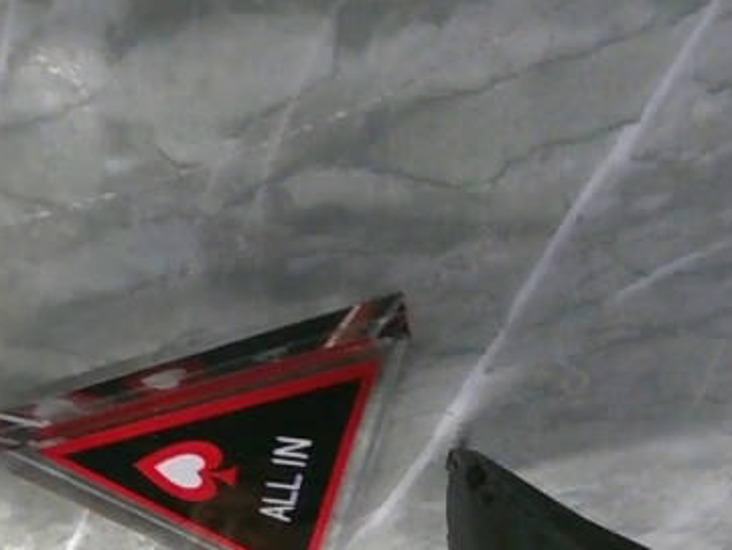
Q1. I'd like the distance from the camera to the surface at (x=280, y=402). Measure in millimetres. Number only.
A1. 135

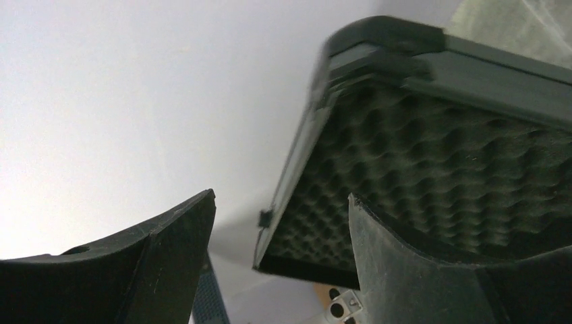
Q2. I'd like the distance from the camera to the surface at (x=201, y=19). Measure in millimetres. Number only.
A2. 189

